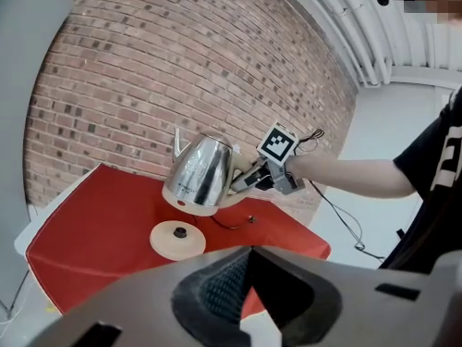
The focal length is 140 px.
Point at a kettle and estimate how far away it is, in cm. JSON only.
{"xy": [197, 185], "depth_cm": 29.0}
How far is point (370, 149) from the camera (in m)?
1.388
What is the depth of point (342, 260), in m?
1.345
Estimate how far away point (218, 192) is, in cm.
32.1
